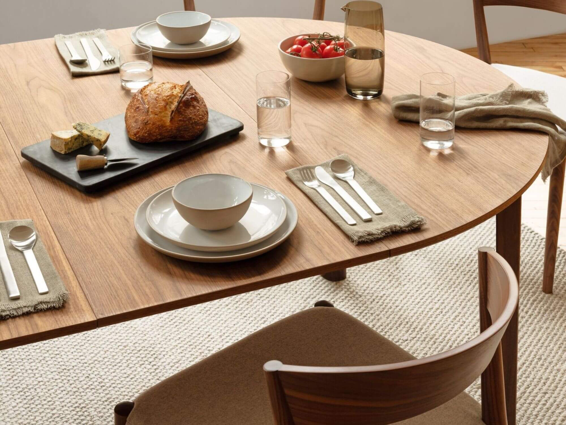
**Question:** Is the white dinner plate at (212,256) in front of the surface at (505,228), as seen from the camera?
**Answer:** yes

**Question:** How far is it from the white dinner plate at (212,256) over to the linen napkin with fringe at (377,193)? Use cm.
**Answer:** around 35.7 cm

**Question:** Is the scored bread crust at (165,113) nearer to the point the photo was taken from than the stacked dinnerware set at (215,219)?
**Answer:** no

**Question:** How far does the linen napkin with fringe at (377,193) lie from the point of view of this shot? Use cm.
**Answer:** around 183.9 cm

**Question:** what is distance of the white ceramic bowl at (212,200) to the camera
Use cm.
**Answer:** around 175.7 cm

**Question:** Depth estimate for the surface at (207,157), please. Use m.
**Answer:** around 1.982 m

